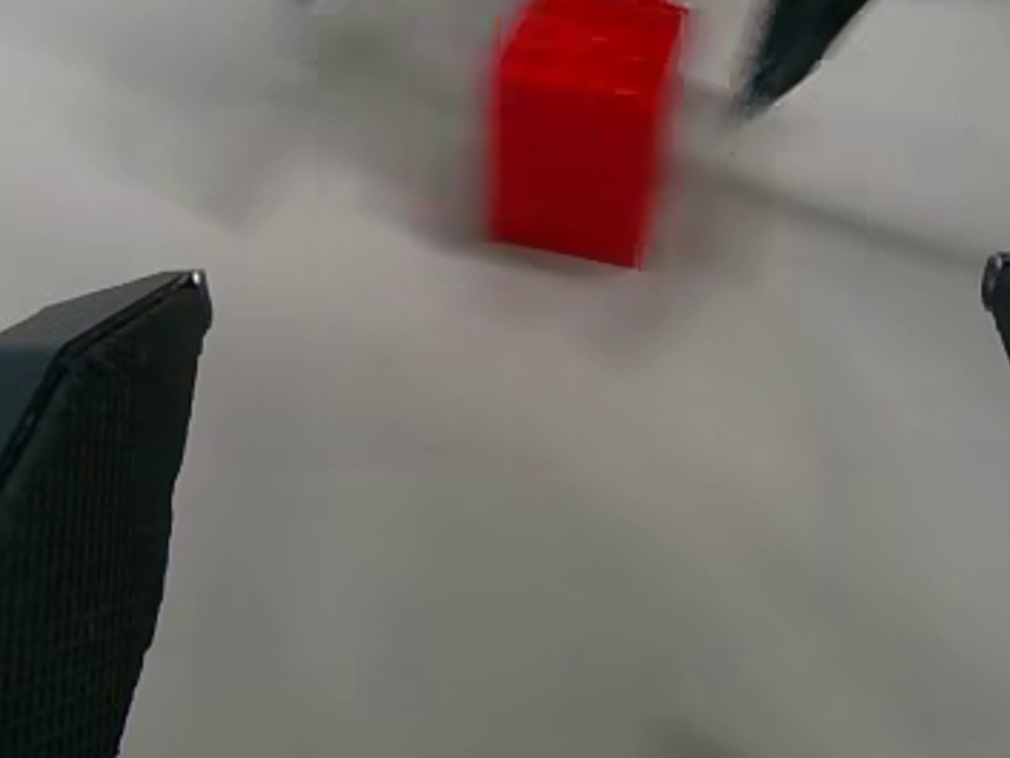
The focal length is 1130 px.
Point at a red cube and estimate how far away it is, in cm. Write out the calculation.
Position in the image: (587, 64)
Endpoints: (489, 104), (667, 133)
Size in pixels = √((667 - 489)² + (133 - 104)²) = 180 px
True size ≈ 3.0 cm
Distance from the camera = focal length · true size / size in pixels = 1130 · 3.0 / 180 = 18.8 cm
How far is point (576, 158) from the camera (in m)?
0.190
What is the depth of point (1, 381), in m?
0.072
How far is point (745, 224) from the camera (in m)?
0.215
